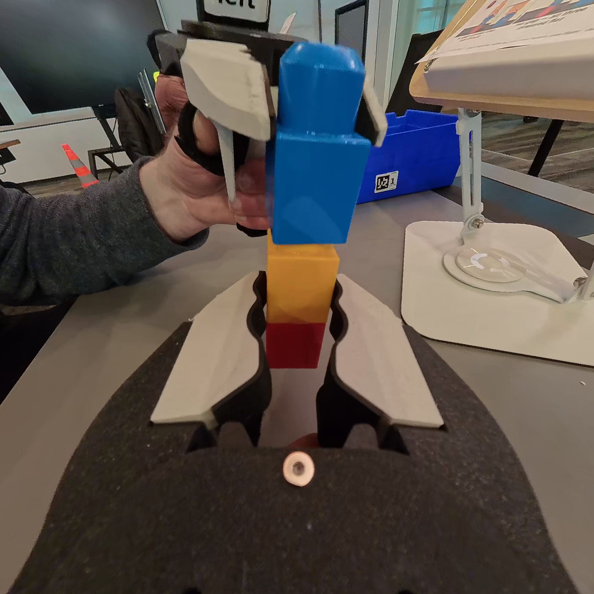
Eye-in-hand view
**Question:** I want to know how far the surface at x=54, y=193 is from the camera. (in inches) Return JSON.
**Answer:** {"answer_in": 142}

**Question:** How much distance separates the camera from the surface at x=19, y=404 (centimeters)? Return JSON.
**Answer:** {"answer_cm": 21}

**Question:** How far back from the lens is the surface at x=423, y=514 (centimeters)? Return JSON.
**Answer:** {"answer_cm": 4}

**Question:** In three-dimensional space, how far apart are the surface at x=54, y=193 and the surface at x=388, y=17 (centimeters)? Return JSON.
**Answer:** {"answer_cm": 550}

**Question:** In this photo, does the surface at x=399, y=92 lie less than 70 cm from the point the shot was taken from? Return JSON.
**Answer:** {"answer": false}

